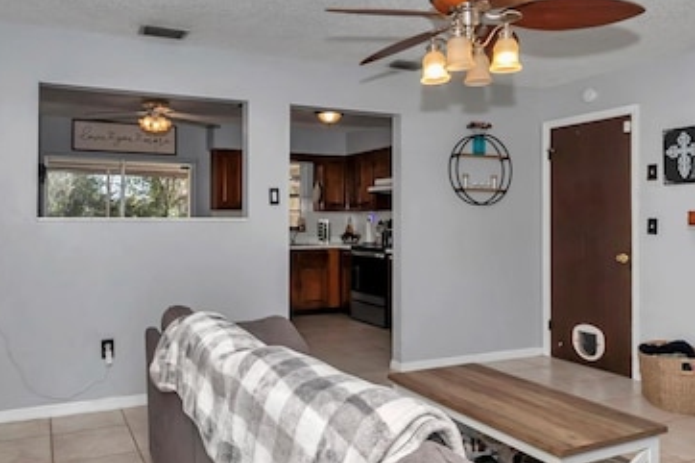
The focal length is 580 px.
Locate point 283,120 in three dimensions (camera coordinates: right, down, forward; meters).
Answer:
(-0.49, -0.83, 4.24)

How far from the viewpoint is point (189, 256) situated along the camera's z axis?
3.91 meters

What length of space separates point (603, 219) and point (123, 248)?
3.69 metres

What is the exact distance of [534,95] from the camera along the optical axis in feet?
17.4

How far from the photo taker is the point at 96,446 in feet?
10.1

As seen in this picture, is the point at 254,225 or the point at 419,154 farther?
the point at 419,154

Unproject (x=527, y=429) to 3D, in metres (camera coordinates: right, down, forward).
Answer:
(0.65, 0.72, 2.23)

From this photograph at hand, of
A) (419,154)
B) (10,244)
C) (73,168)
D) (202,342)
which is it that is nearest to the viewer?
(202,342)

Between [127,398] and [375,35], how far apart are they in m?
2.88

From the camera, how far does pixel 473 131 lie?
508 centimetres

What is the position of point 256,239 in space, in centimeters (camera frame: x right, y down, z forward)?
(-67, 5, 414)

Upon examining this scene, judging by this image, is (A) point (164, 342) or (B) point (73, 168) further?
(B) point (73, 168)

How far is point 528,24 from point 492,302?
10.5 feet

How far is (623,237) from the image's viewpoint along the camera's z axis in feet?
15.4

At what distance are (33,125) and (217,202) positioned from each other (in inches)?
138

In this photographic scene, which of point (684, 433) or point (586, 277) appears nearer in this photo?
point (684, 433)

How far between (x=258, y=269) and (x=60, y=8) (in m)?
2.11

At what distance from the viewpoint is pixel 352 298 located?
715 centimetres

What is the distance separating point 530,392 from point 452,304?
2.35m

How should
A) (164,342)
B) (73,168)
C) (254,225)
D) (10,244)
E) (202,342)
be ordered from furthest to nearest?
1. (73,168)
2. (254,225)
3. (10,244)
4. (164,342)
5. (202,342)

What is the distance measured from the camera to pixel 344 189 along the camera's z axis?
774 cm

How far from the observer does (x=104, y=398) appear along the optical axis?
12.0 feet

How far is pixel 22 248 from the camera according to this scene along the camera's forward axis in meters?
3.40
